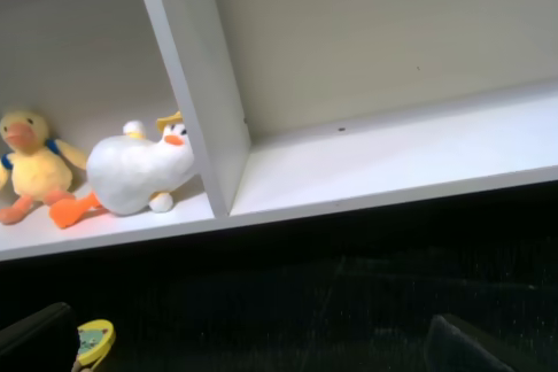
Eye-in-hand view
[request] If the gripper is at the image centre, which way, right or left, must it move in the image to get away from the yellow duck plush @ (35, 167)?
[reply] right
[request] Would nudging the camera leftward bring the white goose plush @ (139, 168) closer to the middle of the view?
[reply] yes
